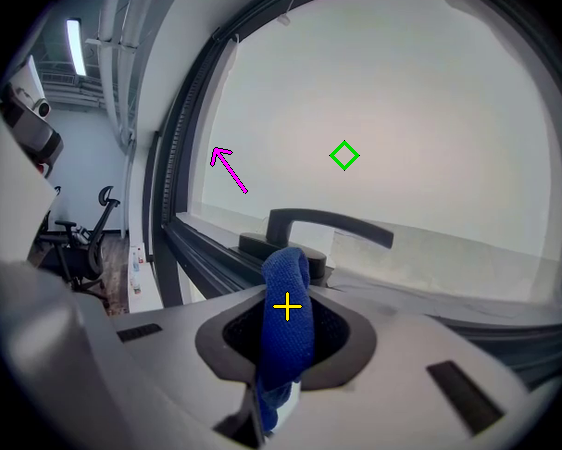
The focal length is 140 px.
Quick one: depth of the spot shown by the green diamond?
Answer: It's 13.0 centimeters away.
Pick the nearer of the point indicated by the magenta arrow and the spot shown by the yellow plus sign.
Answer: It's the spot shown by the yellow plus sign.
